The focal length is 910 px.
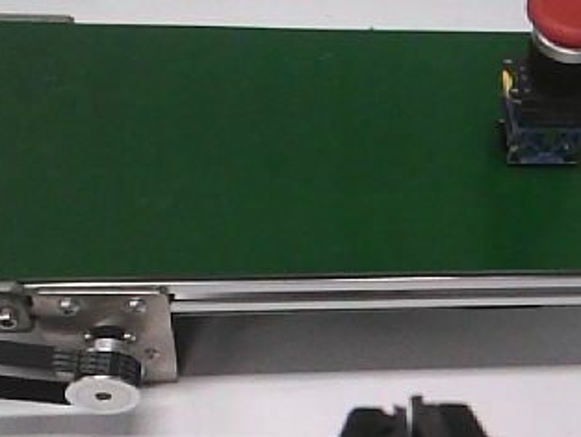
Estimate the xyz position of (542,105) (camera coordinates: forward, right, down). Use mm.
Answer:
(366, 103, -47)

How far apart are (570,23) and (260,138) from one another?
139mm

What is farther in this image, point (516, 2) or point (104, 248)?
point (516, 2)

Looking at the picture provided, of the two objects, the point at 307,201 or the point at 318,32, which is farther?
the point at 318,32

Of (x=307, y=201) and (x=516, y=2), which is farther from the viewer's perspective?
(x=516, y=2)

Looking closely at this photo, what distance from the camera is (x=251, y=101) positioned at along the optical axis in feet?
1.36

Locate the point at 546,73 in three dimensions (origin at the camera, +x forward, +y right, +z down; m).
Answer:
(0.356, 0.102, -0.058)

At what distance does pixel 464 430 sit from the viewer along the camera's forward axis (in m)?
0.11

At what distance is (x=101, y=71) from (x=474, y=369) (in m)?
0.21

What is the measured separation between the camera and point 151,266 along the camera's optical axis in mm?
355

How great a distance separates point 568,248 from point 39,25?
0.26m

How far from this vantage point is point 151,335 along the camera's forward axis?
1.218 ft

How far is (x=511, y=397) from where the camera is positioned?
0.40 metres

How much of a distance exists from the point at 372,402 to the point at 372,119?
12.5 cm

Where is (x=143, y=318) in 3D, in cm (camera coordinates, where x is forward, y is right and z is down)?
(36.3, -5.6, 3.9)

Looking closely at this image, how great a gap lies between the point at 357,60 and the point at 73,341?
18.0 centimetres

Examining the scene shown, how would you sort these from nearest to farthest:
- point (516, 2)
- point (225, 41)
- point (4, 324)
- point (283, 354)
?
point (4, 324) < point (283, 354) < point (225, 41) < point (516, 2)

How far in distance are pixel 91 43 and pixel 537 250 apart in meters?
0.23

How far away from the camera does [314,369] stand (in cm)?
40.8

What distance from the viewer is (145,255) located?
35.9cm

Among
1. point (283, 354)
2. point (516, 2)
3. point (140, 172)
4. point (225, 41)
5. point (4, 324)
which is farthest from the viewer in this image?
point (516, 2)

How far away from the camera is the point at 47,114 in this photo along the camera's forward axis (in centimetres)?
40.8

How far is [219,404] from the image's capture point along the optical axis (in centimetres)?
39.6
